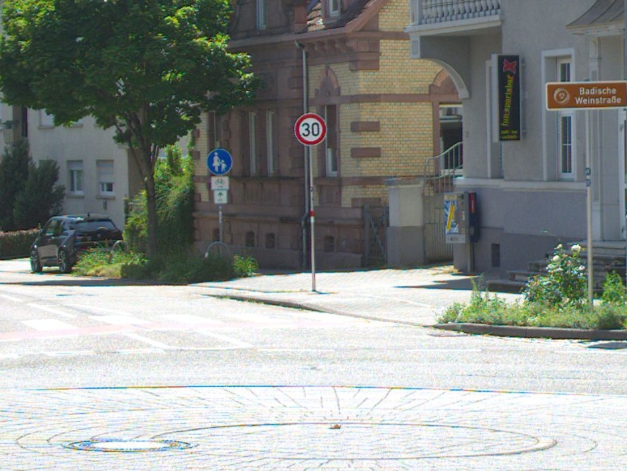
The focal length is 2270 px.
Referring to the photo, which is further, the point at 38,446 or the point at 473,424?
the point at 473,424

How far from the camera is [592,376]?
20.1m

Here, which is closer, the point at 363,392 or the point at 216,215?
the point at 363,392

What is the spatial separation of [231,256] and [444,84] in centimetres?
638

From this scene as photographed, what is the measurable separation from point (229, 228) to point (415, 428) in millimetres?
47066

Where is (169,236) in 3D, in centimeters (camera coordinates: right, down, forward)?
(-358, 3, 5695)

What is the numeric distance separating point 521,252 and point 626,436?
28.2 metres

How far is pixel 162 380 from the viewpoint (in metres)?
19.2

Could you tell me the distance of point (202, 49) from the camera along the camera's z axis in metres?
54.1

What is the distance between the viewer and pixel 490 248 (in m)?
46.0

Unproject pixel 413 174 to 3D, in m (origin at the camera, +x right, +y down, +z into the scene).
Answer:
(2.32, -1.40, 52.51)

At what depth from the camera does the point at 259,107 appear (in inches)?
2296

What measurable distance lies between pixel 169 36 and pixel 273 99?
116 inches

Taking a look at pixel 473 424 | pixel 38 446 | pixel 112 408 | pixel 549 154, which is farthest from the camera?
pixel 549 154

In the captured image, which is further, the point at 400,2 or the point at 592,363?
the point at 400,2

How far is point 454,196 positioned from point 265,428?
3573 centimetres

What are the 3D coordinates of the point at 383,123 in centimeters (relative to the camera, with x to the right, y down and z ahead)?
(160, -254, 5229)

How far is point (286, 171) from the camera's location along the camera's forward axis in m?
57.2

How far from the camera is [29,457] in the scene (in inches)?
496

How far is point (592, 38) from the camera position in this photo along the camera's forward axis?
3983cm

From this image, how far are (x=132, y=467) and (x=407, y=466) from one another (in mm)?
1460

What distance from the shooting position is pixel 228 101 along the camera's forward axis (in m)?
55.7

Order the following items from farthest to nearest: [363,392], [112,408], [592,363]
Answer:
[592,363] > [363,392] > [112,408]
